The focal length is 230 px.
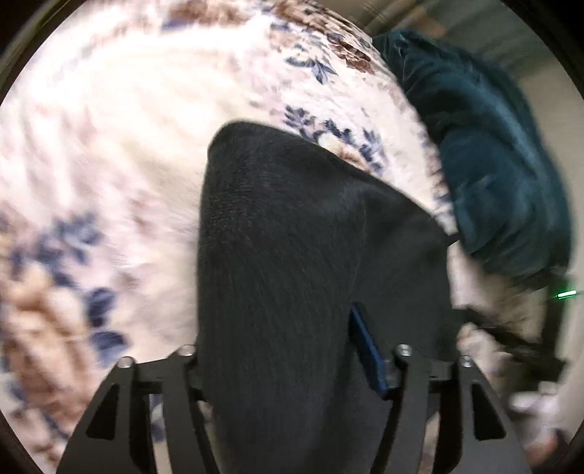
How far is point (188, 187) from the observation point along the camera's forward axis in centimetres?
13.5

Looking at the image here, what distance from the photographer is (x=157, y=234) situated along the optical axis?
0.120 m

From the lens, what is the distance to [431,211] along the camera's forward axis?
286 mm

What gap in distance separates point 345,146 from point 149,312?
227 mm

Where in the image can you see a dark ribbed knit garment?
(285, 263)

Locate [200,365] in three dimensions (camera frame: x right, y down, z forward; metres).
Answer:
(-0.039, 0.050, 0.078)

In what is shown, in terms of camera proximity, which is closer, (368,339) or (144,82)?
(368,339)

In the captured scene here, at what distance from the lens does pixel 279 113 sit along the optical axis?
0.621 ft

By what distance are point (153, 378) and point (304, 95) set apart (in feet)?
0.904

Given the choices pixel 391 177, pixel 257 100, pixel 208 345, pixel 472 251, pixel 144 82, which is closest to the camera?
pixel 208 345

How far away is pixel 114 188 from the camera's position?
106 millimetres

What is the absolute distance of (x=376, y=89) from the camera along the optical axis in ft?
1.043

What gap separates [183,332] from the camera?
114 millimetres

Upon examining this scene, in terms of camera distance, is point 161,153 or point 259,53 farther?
point 259,53

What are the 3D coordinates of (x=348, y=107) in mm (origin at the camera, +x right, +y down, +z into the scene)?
(69, -178, 249)

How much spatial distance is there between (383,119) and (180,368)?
1.221 ft

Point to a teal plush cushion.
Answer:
(484, 152)

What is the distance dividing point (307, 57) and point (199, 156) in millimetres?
251

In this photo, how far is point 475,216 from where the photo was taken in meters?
0.303
